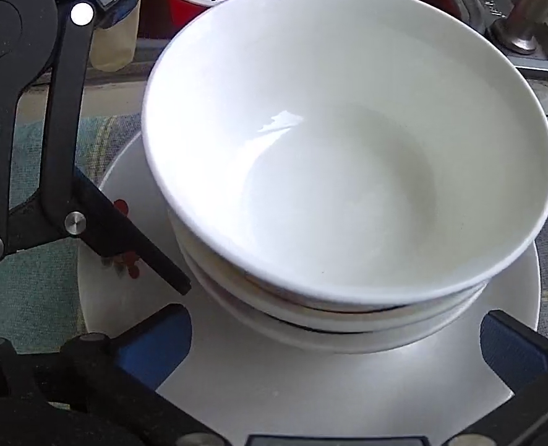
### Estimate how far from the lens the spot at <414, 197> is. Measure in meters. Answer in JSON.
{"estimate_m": 0.128}

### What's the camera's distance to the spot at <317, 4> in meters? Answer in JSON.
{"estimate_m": 0.125}

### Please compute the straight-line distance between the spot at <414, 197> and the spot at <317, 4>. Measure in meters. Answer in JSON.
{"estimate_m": 0.064}

